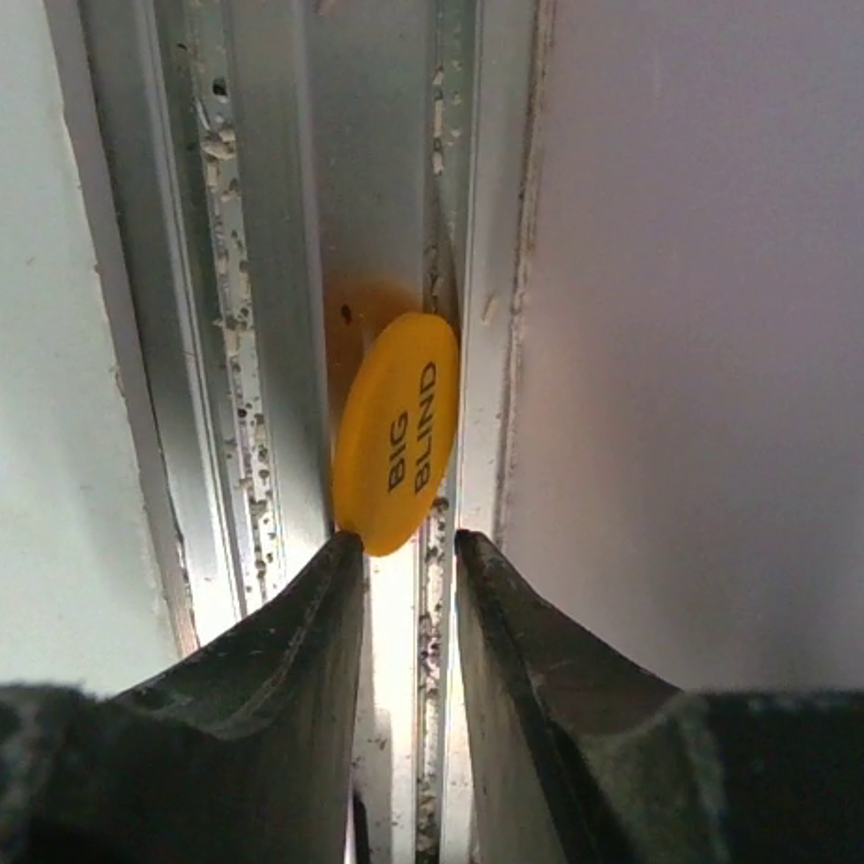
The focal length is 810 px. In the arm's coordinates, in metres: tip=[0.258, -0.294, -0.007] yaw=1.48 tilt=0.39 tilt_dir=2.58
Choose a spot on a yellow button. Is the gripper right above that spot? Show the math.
Yellow button: pixel (399, 416)
Where the gripper would land: (396, 514)
Error right in the picture ≈ 0.001 m
Error up in the picture ≈ 0.021 m
Picture right, in the arm's axes = (cos(yaw), sin(yaw)) = (cos(1.48), sin(1.48)) = (0.091, 0.996)
Picture up, in the arm's axes = (-sin(yaw), cos(yaw)) = (-0.996, 0.091)
Move = error right × picture right + error up × picture up = 0.001 × (0.091, 0.996) + 0.021 × (-0.996, 0.091) = (-0.021, 0.003) m
Target = tip + move = (0.258, -0.294) + (-0.021, 0.003) = (0.237, -0.291) m
Length of the move = √((-0.021)² + 0.003²) = 0.021 m
Lined up (within 0.02 m)? 0.021 ≥ 0.02, so no
